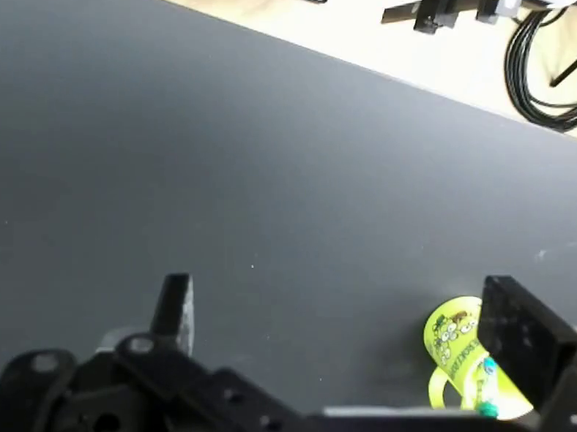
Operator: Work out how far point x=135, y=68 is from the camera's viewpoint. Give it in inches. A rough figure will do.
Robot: 18
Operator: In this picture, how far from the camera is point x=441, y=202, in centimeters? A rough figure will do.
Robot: 56
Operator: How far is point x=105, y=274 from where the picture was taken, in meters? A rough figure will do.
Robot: 0.52
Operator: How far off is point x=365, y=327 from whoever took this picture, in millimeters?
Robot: 586
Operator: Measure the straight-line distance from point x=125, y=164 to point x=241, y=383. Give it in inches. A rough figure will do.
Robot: 17
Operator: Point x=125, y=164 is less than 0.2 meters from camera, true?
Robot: No
